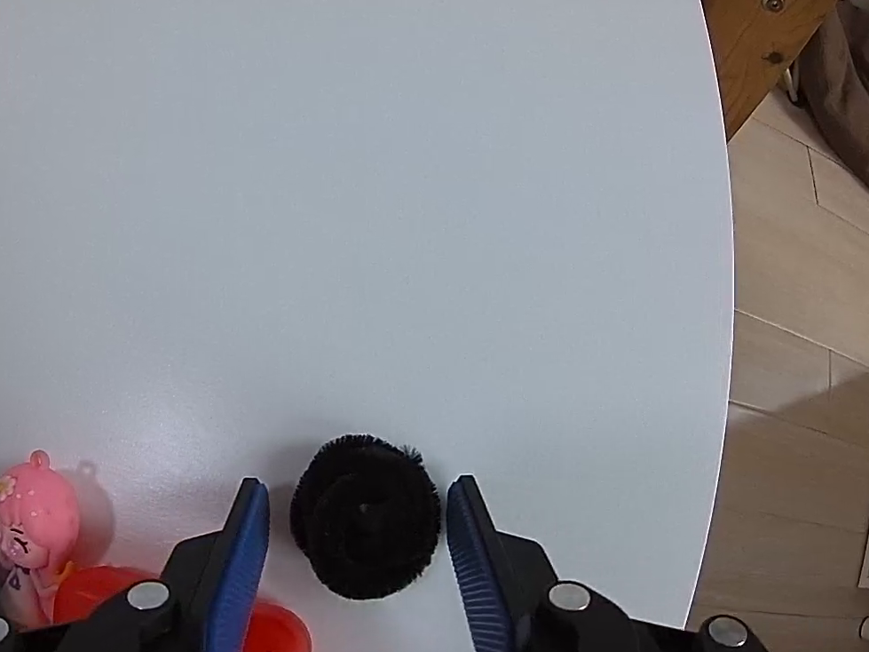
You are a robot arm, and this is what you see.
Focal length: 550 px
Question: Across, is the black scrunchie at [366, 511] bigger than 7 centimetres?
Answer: no

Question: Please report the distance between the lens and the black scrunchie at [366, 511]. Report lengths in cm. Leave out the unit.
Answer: 11

